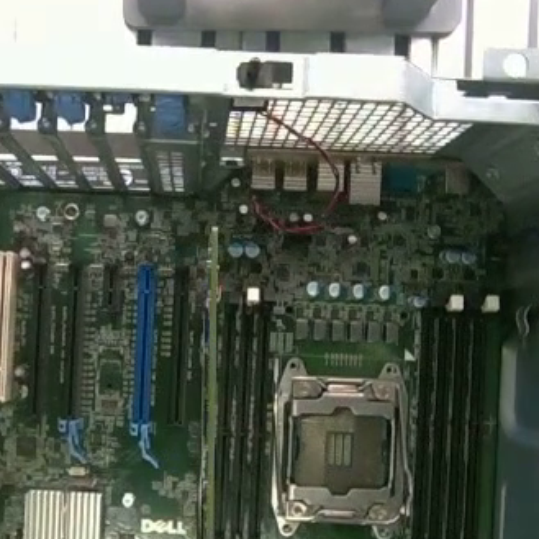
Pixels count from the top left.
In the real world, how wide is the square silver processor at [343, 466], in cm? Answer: 7.4 cm
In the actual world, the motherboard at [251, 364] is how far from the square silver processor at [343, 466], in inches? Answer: 3.1 in
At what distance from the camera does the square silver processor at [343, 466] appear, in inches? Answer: 14.6 in
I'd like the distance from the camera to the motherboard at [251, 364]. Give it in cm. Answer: 37.4 cm
